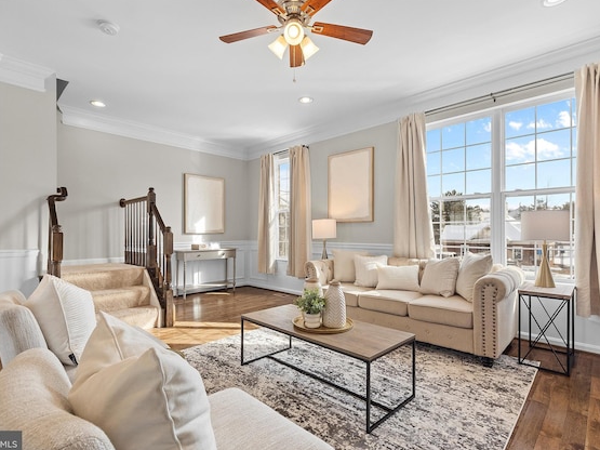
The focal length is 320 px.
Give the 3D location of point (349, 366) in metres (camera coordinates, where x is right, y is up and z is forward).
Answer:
(0.41, -1.18, 2.70)

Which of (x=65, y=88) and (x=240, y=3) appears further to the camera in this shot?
(x=65, y=88)

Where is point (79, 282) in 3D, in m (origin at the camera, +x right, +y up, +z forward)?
(-2.46, -0.64, 3.53)

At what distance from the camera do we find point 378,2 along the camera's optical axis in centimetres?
241

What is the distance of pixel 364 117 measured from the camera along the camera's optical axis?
4664 mm

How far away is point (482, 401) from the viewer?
85.2 inches

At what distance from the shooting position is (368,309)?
344 cm

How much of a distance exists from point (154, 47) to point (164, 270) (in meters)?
2.48

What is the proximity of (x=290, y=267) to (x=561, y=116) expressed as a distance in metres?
3.99

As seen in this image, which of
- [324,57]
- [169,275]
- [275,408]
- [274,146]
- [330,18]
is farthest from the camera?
[274,146]

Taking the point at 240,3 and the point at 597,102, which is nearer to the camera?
the point at 240,3

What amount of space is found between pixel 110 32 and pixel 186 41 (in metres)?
0.61

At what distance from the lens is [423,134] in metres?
4.00

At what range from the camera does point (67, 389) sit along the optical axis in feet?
2.89

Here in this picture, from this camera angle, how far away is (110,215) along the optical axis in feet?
15.8

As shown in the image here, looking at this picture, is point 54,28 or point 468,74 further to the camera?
point 468,74

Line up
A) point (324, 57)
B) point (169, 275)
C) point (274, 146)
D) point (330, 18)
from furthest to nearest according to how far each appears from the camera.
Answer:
point (274, 146)
point (169, 275)
point (324, 57)
point (330, 18)

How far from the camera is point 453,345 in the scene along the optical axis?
287 cm

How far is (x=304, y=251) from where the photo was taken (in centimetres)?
534

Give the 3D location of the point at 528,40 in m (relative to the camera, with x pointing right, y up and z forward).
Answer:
(2.04, 1.65, 2.92)

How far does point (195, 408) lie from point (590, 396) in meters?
2.79

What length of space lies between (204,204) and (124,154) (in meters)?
1.55

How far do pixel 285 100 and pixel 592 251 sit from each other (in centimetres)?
358
